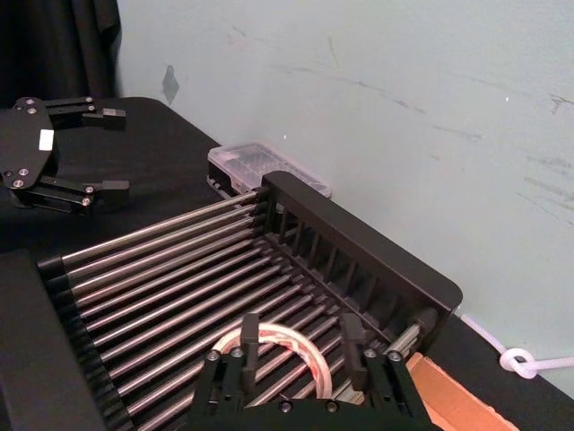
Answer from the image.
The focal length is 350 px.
Operator: is the spot at (117, 359) closer than 60 centimeters to the camera
Return a boolean.
Robot: True
Operator: Checking: how far is the spot at (298, 174) from my camera right now in centimeters? No need to be exact.
Robot: 47
Operator: Measure the spot at (456, 400) to the spot at (117, 359), straight line. Answer in centimeters. No need to be exact.
Robot: 26
